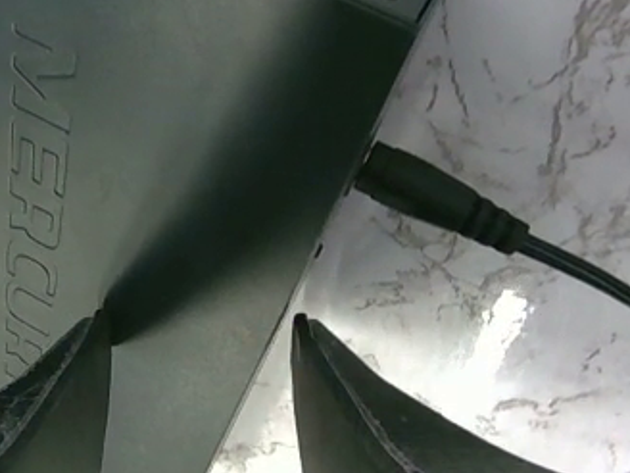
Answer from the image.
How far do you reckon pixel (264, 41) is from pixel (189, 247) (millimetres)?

Best guess: 42 millimetres.

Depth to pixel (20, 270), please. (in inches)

Its depth is about 5.7 inches.

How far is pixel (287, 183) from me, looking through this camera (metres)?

About 0.108 metres.

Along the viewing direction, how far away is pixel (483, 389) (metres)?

Maybe 0.158 metres.

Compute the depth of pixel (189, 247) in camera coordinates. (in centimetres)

Somewhere near 12.4 centimetres.

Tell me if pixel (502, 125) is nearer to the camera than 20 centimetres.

Yes

